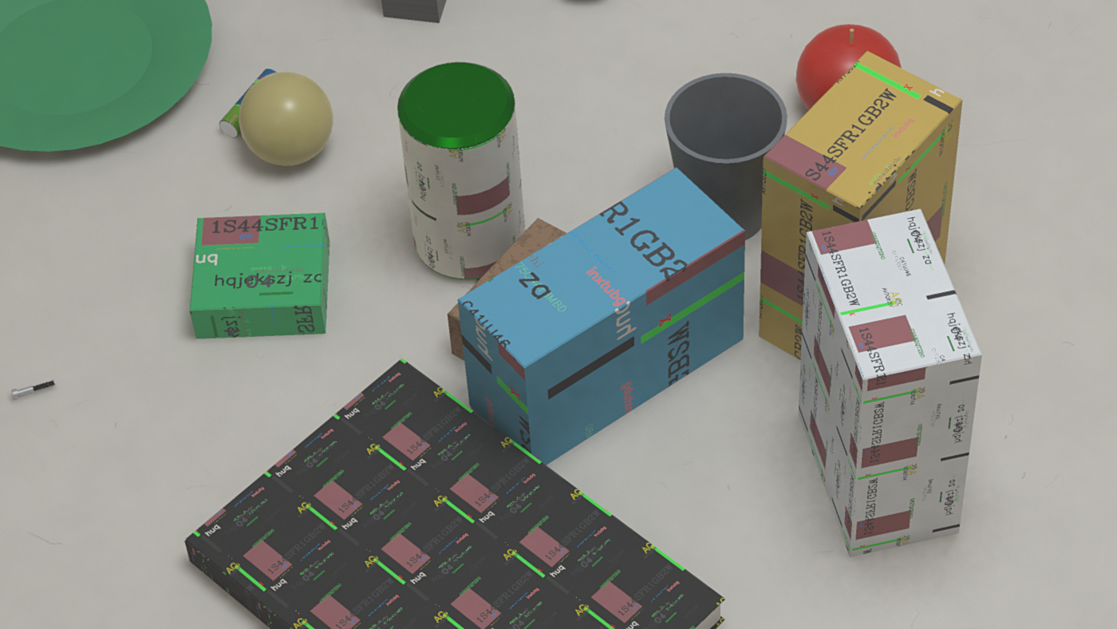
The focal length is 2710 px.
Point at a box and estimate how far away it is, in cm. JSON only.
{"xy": [886, 381], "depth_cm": 134.0}
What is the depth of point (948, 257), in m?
1.585
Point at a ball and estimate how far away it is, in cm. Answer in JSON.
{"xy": [286, 118], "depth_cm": 160.9}
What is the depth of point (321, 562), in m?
1.444
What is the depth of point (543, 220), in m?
1.616
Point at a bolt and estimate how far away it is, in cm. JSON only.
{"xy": [30, 389], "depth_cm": 154.6}
